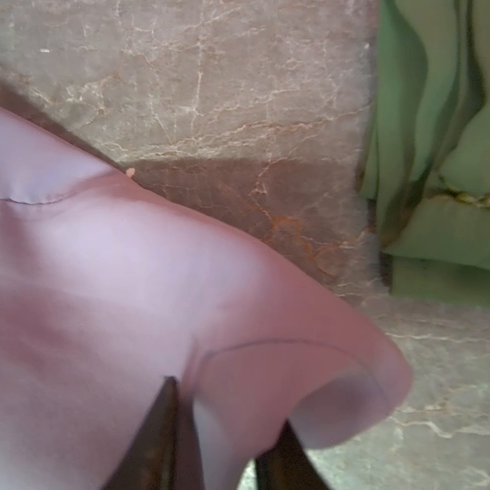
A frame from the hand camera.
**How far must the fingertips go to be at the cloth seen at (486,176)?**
0.14 m

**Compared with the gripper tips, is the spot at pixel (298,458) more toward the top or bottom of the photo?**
bottom

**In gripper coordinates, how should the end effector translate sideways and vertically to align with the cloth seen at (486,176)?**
right: 0.11 m, up: 0.06 m

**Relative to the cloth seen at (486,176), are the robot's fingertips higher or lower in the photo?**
lower

